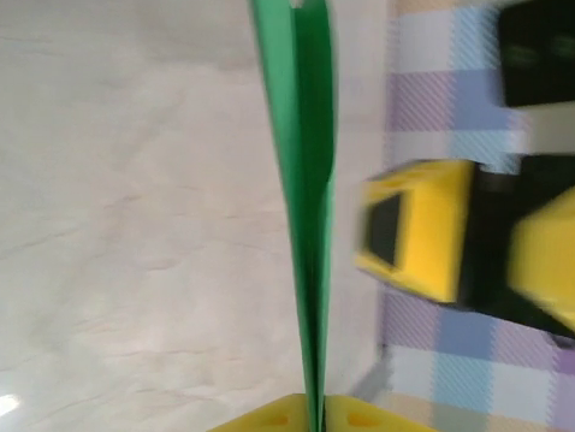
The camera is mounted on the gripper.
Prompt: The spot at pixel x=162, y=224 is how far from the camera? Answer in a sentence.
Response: In camera coordinates, the spot at pixel x=162, y=224 has a depth of 29.9 centimeters.

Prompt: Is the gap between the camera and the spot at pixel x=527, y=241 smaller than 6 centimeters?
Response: no

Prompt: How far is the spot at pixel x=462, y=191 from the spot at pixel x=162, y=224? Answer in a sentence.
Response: Between the spot at pixel x=462, y=191 and the spot at pixel x=162, y=224, the distance is 18.6 centimeters.

